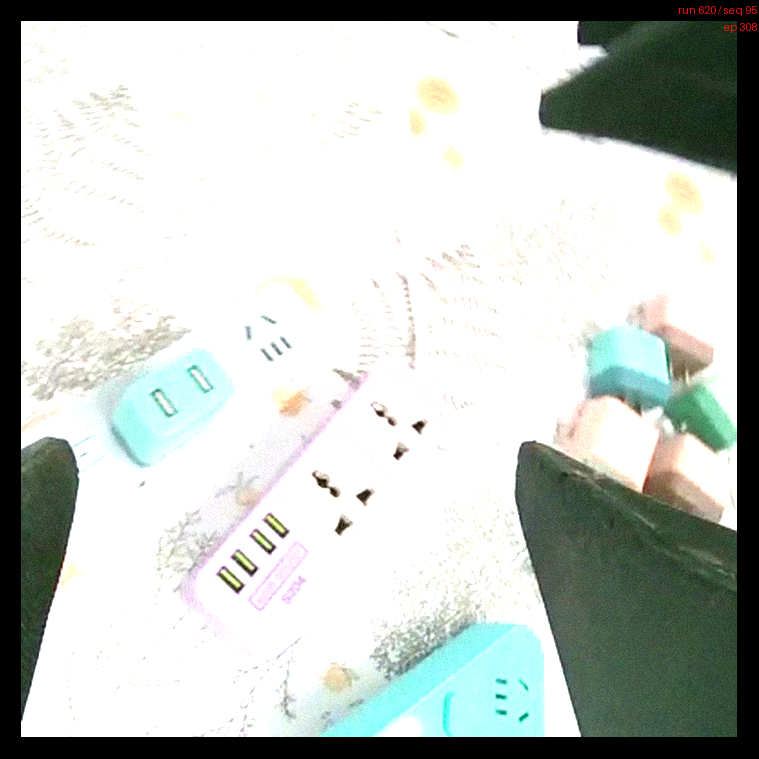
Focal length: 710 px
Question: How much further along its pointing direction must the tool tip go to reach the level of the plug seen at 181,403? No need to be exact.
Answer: 8 centimetres.

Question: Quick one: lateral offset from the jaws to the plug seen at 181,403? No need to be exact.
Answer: 4 centimetres to the left.

